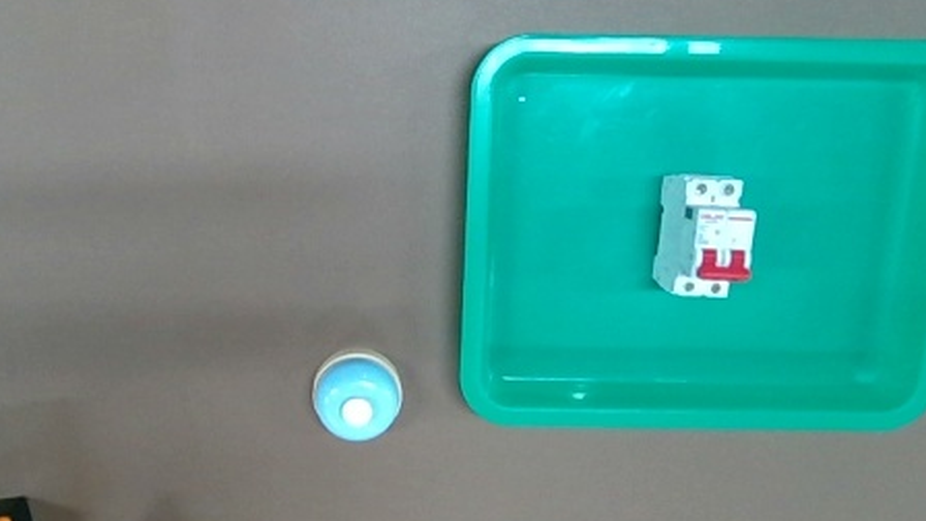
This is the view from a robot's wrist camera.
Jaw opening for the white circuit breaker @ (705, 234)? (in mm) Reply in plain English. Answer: I'd put it at 59mm.
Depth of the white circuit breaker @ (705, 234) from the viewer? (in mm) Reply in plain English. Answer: Approximately 491mm.
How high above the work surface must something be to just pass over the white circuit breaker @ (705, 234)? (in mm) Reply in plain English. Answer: Its top is 71mm up.
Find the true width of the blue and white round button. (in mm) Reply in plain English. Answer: Close to 62mm.
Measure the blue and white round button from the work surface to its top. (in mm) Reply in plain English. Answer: It's 39mm tall.
